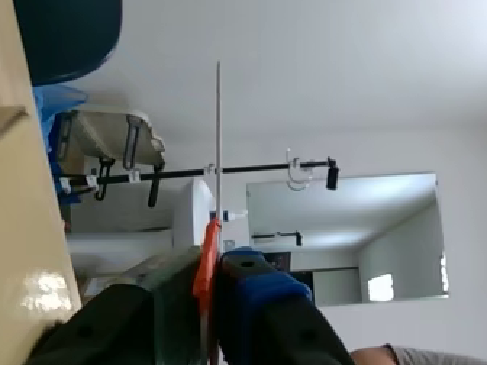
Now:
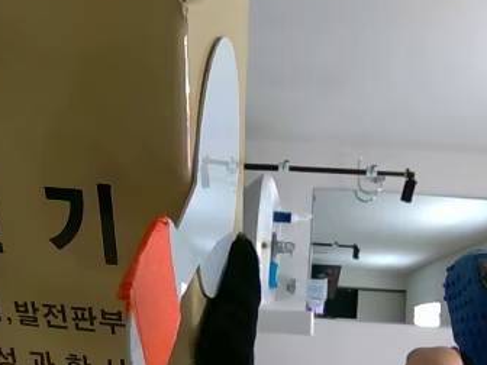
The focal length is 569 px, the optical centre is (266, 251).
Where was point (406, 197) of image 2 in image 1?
[331, 185]
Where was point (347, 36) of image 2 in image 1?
[253, 37]
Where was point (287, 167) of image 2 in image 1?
[212, 170]
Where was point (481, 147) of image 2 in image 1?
[402, 124]
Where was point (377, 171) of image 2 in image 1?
[300, 164]
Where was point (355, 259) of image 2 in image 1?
[300, 245]
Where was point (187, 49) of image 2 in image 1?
out of view
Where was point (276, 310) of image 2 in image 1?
hidden
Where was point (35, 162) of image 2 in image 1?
out of view
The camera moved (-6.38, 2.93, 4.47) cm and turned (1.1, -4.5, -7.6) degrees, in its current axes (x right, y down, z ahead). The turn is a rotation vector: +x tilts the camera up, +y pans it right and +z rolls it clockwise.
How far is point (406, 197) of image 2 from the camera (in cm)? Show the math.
In image 1: (331, 185)
Lens distortion: small
Corrected for the turn = (331, 185) rotated by (-1.1, 4.5, 7.6) degrees = (384, 208)
Shift in x = 384 - 406 = -22 px
Pixels from centre = 384 - 266 = 118 px
Depth = (focal length * move right - pixels from centre * move ahead) / shift = (569 * (-6.38) - 118 * 4.47) / (-22) = (-3630.22 - 527.46) / (-22) = -4157.68 / (-22) = 189.0 cm
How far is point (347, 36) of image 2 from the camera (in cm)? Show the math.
In image 1: (253, 37)
Lens distortion: small
Corrected for the turn = (253, 37) rotated by (-1.1, 4.5, 7.6) degrees = (325, 52)
Shift in x = 325 - 347 = -22 px
Pixels from centre = 325 - 266 = 59 px
Depth = (focal length * move right - pixels from centre * move ahead) / shift = (569 * (-6.38) - 59 * 4.47) / (-22) = (-3630.22 - 263.73) / (-22) = -3893.95 / (-22) = 177.0 cm
